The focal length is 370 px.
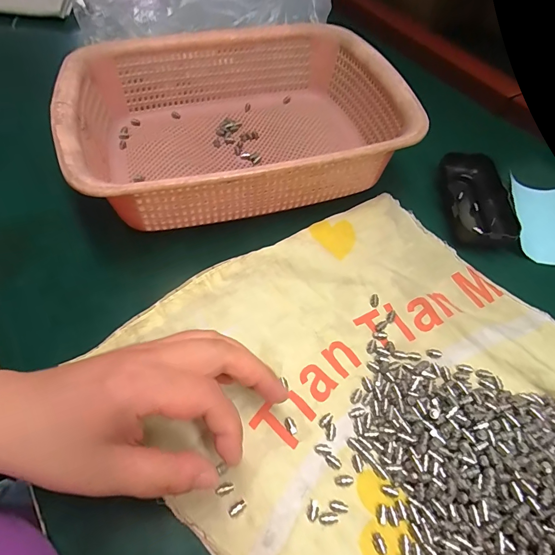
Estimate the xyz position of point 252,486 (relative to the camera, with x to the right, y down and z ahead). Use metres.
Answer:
(-0.015, 0.124, 0.221)

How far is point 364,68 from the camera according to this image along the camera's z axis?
37.3 cm

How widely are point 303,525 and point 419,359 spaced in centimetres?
13.3

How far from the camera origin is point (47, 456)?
0.540ft

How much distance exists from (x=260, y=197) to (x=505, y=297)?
0.219 metres

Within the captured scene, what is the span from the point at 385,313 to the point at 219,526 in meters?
0.182

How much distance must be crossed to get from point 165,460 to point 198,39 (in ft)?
1.257

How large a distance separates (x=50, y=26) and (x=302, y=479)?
0.687 meters

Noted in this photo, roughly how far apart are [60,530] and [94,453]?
77 mm

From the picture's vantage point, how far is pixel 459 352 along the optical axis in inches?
10.91

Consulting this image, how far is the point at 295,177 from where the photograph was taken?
294mm

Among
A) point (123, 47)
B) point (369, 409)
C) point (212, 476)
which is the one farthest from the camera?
point (123, 47)

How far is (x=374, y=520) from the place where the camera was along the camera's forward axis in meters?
0.214

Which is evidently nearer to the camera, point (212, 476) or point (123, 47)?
point (212, 476)

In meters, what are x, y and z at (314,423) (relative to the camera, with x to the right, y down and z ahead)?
(0.024, 0.095, 0.243)

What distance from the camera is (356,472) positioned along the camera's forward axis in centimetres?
22.9

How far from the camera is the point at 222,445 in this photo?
7.49 inches

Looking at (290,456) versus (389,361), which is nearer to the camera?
(290,456)

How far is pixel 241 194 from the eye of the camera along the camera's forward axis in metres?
0.293

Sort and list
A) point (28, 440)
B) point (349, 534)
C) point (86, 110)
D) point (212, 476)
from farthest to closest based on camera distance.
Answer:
point (86, 110), point (349, 534), point (212, 476), point (28, 440)

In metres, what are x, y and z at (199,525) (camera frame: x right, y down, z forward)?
(-0.043, 0.138, 0.207)

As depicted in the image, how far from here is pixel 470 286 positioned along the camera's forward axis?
0.313m

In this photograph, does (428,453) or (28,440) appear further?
(428,453)
